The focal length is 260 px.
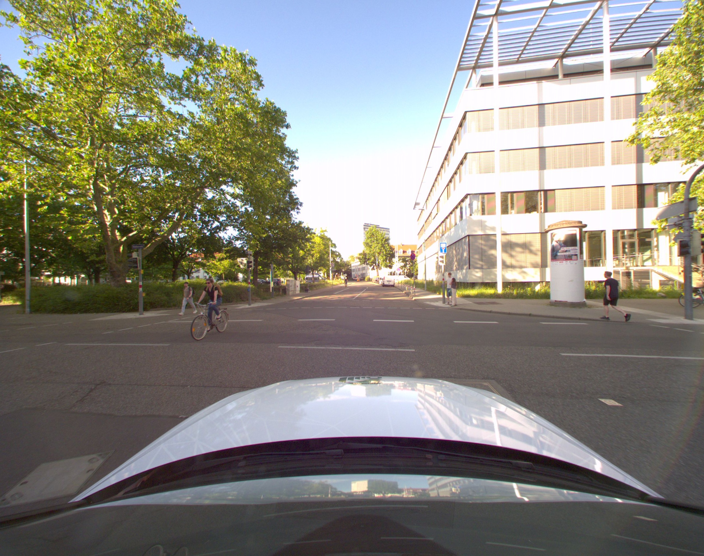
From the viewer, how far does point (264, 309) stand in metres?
15.0

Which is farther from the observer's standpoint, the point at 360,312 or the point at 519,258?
the point at 519,258

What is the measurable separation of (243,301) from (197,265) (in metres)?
24.3

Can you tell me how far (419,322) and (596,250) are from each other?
33.0 metres

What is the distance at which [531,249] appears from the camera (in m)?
23.3

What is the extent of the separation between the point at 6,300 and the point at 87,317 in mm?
18342

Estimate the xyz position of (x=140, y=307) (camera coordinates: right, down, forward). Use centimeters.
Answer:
(-1095, 157, 1330)

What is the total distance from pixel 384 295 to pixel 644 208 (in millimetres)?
22751

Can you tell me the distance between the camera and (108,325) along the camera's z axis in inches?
429

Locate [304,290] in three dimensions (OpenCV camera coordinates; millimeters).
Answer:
(-6273, 1661, 31407)

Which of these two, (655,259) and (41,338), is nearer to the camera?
(41,338)

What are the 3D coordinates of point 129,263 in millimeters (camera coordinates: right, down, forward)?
(-13258, -735, 15356)

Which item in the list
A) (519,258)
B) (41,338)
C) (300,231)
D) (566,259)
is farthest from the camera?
(300,231)

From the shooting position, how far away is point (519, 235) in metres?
23.4

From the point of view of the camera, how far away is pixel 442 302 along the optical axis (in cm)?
1624

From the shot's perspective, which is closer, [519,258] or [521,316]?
[521,316]

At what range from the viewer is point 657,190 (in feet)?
74.8

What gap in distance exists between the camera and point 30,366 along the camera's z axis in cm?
532

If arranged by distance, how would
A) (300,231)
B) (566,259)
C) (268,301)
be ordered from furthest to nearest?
(300,231) > (268,301) > (566,259)

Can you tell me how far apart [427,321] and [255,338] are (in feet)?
18.7

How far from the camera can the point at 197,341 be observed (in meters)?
6.94

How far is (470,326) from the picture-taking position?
8201 millimetres

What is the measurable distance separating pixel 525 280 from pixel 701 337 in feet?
59.0
